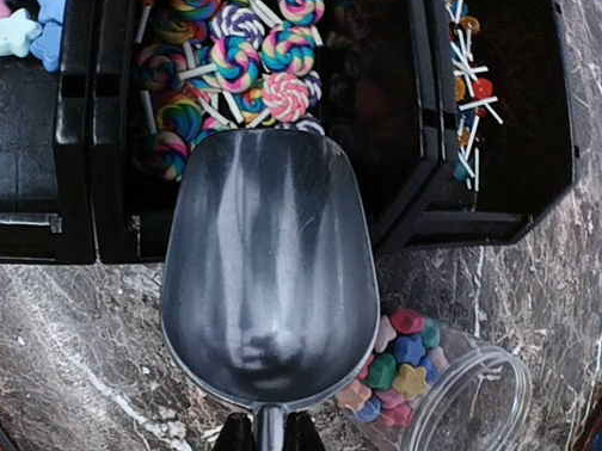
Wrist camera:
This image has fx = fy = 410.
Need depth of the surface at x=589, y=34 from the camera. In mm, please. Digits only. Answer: 354
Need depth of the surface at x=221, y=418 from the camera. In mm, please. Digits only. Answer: 226
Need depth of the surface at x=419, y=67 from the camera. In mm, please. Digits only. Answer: 145
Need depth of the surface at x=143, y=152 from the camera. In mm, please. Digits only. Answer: 164
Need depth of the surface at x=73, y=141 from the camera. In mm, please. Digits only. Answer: 99
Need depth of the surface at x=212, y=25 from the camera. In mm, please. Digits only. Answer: 170
